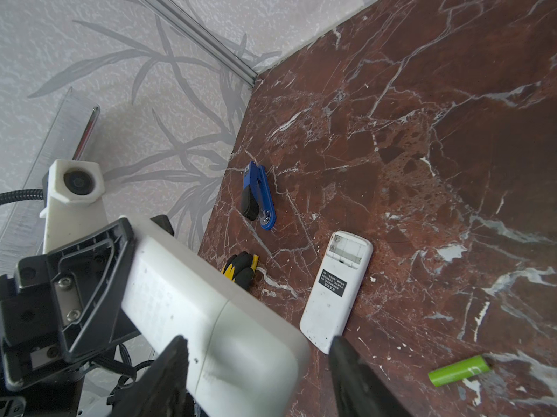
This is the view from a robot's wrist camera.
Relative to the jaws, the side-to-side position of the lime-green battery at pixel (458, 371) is 0.164 m right.
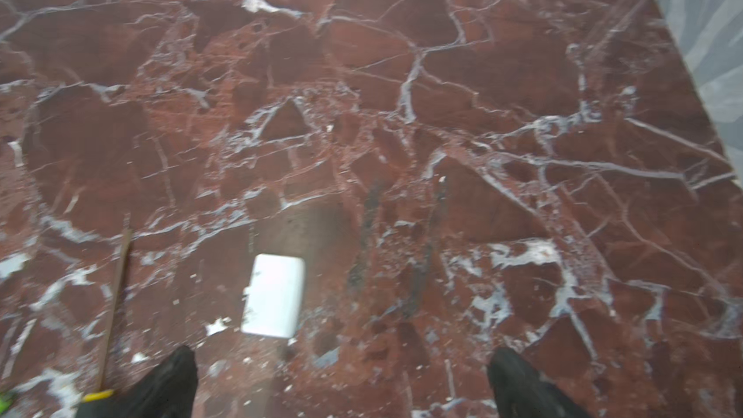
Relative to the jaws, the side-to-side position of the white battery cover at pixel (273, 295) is 0.043 m left.
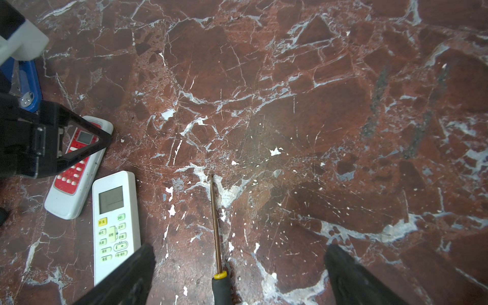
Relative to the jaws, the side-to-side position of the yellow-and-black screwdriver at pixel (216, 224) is 0.021 m left.
